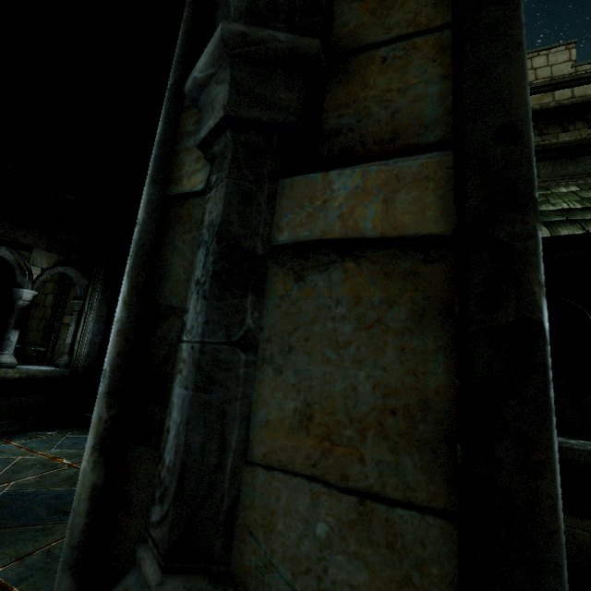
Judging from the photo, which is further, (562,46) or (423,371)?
(562,46)

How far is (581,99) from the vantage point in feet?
25.6

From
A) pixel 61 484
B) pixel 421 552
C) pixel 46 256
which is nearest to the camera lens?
pixel 421 552

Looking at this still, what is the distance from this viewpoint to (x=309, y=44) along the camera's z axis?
2.00ft

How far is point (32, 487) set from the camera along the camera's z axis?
120 inches

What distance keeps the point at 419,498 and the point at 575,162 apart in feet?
22.6

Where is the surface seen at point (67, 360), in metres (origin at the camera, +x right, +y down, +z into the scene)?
(-4.15, 1.19, 5.39)

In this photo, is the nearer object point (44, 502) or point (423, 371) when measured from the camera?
point (423, 371)

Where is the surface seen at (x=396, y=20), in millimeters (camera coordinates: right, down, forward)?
(212, -577, 621)

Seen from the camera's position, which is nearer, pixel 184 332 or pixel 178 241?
pixel 184 332

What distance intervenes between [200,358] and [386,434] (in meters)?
0.34

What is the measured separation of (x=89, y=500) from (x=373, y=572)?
543 millimetres

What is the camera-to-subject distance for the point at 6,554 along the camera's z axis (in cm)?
210

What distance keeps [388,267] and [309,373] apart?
0.23 meters

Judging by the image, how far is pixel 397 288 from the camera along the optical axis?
50cm

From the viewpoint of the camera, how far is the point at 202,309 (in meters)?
0.57

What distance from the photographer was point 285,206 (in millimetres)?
615

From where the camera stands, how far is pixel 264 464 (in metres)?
0.51

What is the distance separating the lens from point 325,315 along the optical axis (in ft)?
1.74

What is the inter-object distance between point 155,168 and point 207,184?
0.14 m

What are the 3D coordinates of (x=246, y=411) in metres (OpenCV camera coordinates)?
(-0.09, 0.21, 0.54)

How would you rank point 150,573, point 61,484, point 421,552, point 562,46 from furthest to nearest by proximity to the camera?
point 562,46, point 61,484, point 150,573, point 421,552

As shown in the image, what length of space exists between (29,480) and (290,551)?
4.24 m
